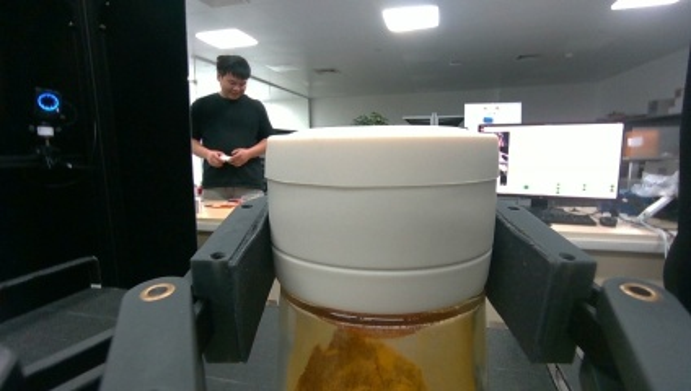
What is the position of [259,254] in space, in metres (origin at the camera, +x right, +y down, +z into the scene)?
(-0.021, 0.014, 0.086)

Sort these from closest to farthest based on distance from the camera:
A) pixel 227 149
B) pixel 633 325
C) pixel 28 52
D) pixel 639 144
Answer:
pixel 633 325
pixel 28 52
pixel 227 149
pixel 639 144

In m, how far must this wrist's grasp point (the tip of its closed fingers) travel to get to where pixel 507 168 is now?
1.628

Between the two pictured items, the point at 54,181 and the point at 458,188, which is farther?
the point at 54,181

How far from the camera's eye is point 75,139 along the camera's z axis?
3.829 ft

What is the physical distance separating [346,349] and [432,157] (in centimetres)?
4.5

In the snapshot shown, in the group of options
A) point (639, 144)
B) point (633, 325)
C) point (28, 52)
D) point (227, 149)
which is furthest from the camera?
point (639, 144)

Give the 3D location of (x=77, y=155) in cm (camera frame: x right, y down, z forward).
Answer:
(-89.1, -13.3, 117.1)

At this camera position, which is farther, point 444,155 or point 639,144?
point 639,144

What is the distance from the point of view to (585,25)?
11.357 ft

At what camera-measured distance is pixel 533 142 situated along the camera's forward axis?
60.30 inches

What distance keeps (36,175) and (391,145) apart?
54.78 inches

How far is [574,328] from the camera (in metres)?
0.071

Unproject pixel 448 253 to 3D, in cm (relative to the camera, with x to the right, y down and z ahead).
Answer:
(2.2, 1.2, 7.5)

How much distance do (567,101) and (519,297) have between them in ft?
18.565

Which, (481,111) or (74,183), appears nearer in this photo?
(74,183)

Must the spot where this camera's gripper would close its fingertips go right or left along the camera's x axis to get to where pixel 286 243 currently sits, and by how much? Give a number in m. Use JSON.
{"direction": "left", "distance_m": 0.022}

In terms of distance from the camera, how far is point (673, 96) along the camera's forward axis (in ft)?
12.004

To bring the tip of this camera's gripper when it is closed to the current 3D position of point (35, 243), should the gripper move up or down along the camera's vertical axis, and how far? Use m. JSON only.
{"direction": "down", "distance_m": 0.143}

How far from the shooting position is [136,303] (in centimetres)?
6.7

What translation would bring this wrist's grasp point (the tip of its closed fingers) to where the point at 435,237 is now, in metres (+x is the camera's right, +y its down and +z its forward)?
(0.010, 0.002, -0.039)

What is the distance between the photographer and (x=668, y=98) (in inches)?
146.03

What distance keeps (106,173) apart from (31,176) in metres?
0.200

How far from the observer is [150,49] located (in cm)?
117.1

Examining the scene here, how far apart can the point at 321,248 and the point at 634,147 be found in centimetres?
460.2

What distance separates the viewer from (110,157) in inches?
48.46

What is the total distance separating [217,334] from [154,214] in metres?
1.361
